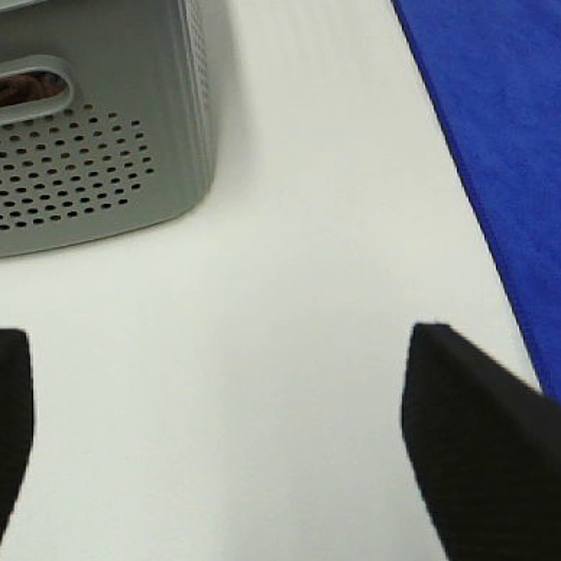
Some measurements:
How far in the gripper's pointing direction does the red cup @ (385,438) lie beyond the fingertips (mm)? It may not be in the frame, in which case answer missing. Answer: missing
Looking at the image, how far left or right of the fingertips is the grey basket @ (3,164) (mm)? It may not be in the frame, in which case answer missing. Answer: left 109 mm
